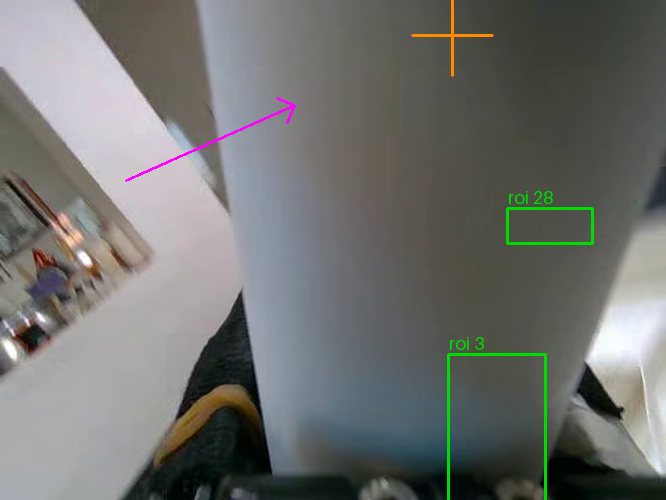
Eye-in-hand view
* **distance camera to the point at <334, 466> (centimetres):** 7
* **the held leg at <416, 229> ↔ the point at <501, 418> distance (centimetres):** 3
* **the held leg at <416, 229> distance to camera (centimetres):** 5
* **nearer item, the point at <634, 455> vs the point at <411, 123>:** point at <411, 123>
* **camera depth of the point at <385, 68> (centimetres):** 4
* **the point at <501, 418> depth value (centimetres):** 6
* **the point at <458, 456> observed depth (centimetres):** 6
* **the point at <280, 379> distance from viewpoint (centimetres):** 6
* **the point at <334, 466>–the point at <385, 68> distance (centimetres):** 6
